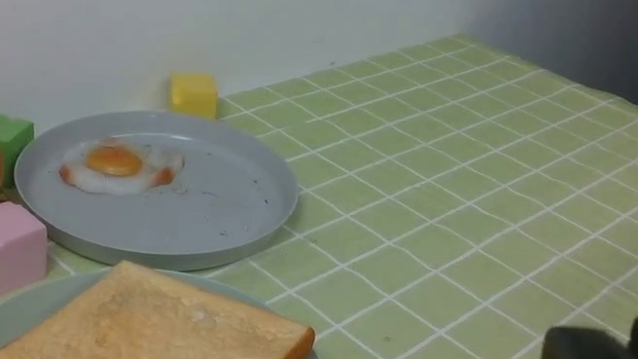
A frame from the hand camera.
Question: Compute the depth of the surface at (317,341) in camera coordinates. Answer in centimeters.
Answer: 51.9 centimeters.

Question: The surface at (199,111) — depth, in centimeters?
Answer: 68.8 centimeters.

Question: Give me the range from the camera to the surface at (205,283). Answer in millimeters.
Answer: 507 millimeters.

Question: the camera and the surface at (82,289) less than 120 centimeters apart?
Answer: Yes.

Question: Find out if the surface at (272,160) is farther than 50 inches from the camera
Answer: No.

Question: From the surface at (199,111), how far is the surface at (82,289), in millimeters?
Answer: 238 millimeters.

